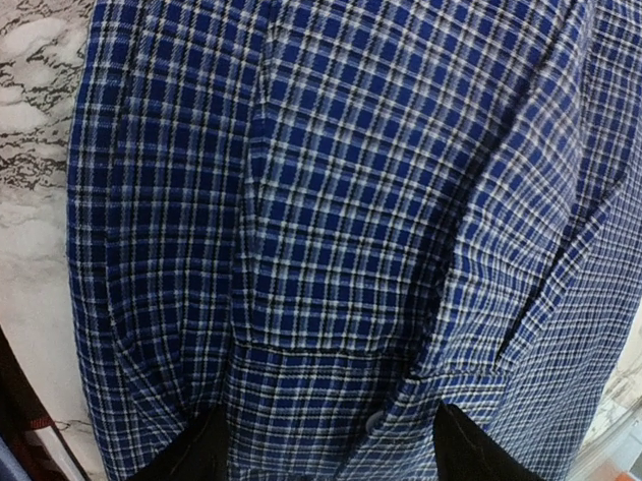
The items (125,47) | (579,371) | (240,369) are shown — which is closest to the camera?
(125,47)

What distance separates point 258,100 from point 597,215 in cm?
12.4

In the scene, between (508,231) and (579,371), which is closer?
(508,231)

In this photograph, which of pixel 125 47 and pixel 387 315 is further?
pixel 387 315

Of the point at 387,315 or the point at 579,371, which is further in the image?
the point at 579,371

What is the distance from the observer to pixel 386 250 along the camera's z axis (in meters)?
0.091

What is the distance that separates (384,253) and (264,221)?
33mm

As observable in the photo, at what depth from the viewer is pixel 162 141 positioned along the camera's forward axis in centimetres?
6.7

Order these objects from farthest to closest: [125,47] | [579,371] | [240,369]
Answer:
[579,371], [240,369], [125,47]

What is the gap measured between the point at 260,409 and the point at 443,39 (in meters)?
0.113

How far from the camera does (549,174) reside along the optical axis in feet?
0.273

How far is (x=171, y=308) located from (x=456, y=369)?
0.279ft

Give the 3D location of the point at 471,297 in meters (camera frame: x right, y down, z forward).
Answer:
(0.041, 0.015, 0.087)

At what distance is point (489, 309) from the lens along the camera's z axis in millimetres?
95

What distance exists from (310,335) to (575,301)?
0.130 meters

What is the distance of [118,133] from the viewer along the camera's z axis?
0.205 ft

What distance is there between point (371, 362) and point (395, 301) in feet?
0.064

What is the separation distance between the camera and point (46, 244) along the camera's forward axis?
76mm

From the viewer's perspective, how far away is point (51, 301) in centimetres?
8.0

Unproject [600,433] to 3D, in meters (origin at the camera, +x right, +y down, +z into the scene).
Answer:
(0.295, 0.203, 0.237)

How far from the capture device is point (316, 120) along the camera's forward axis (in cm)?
7.7

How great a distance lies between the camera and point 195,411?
9.2 centimetres

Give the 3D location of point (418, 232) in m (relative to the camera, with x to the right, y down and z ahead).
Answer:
(0.027, -0.002, 0.091)
